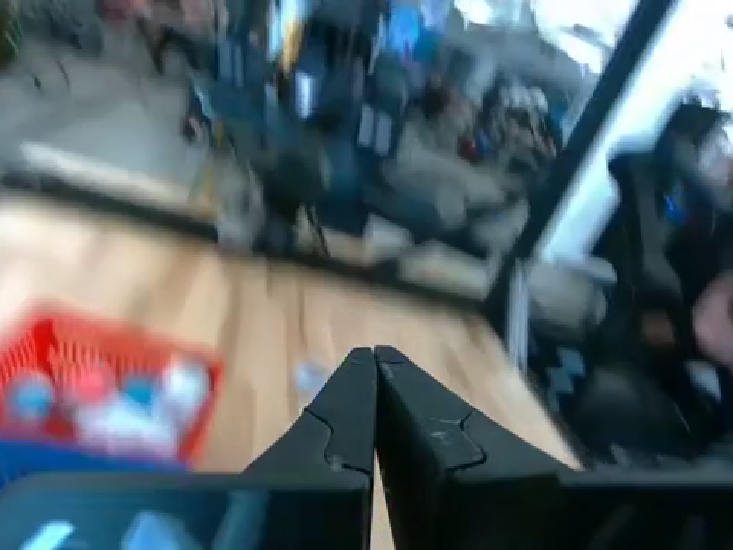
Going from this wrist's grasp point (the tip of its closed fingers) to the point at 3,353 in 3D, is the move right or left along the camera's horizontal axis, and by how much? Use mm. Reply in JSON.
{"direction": "left", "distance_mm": 251}

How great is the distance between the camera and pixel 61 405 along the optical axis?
1.068 ft

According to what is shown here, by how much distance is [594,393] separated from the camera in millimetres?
894

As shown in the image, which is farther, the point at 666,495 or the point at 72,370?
the point at 72,370

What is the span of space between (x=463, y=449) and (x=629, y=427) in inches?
40.61

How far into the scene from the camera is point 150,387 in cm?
36.2

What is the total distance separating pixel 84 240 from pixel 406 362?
59.5 cm

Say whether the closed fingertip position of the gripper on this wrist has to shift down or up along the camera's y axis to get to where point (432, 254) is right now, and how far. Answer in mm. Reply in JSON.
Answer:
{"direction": "up", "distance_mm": 60}

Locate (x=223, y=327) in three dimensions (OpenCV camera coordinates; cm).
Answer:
(-15.6, 5.7, 52.7)

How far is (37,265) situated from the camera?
0.50 metres

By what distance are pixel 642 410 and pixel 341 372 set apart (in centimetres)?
100.8

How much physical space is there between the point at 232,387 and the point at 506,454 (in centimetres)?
42.3

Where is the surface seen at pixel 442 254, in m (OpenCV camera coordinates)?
(0.148, -0.041, 1.000)

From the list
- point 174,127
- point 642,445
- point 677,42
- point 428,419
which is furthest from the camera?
point 174,127

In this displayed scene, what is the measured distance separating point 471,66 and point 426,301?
318.7 centimetres

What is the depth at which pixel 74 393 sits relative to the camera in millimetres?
332

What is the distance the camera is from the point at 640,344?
2.856 ft

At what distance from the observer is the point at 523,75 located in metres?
3.55

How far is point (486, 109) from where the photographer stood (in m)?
3.63

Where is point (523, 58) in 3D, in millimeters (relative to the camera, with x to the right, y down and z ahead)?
(1073, -1493, 3507)

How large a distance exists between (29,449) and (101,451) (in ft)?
0.12

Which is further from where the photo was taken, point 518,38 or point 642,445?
point 518,38

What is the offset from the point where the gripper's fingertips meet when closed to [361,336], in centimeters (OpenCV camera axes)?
(-0.9, 5.7, 50.9)

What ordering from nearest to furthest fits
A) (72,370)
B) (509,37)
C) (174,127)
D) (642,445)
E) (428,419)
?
(428,419) < (72,370) < (642,445) < (509,37) < (174,127)

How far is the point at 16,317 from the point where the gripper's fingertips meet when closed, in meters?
0.45

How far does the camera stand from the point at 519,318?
0.74 metres

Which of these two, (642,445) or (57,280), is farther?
(642,445)
